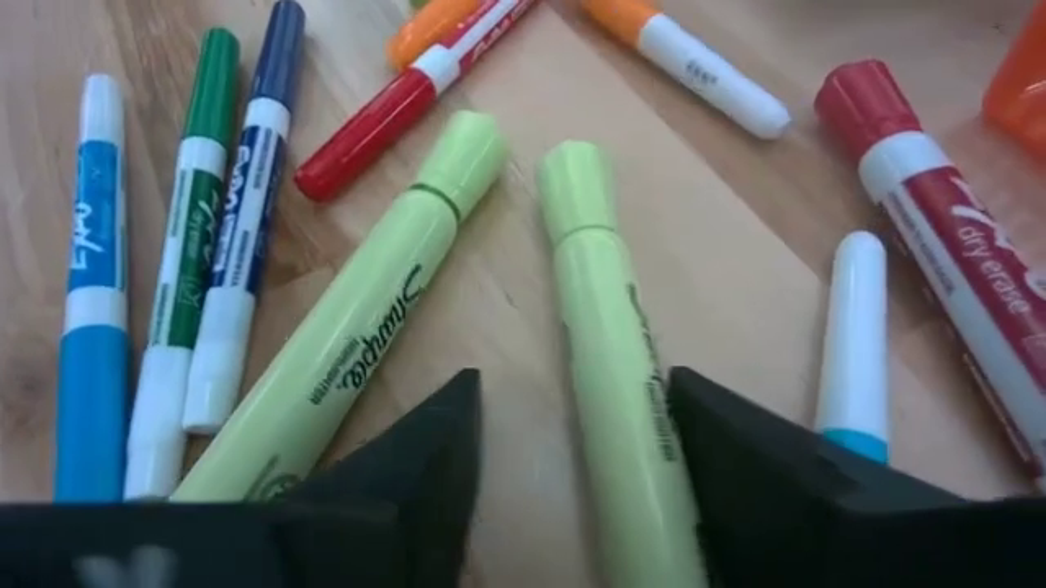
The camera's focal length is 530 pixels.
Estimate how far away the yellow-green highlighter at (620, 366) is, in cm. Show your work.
Real span ≈ 1.5 cm
Edge pixels: (571, 374), (658, 360)
Span in pixels = √((658 - 571)² + (374 - 360)²) = 88 px
Distance from the camera = focal length × real span / span in pixels = 530 × 1.5 / 88 = 9.0 cm
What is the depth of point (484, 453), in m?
0.094
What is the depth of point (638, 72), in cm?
14.0
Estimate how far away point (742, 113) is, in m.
0.127
